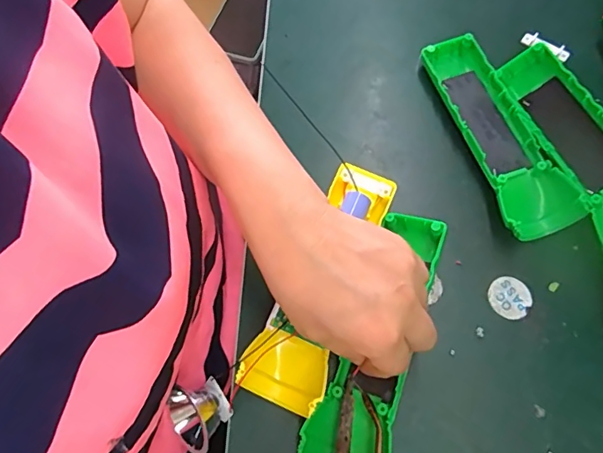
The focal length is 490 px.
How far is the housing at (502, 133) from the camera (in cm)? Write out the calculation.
Edge pixels: (455, 37), (555, 233)
True span ≈ 16.0 cm
Span in pixels = √((555 − 455)² + (233 − 37)²) = 220 px
Depth = focal length × true span ÷ span in pixels = 490 × 16.0 ÷ 220 = 35.6 cm
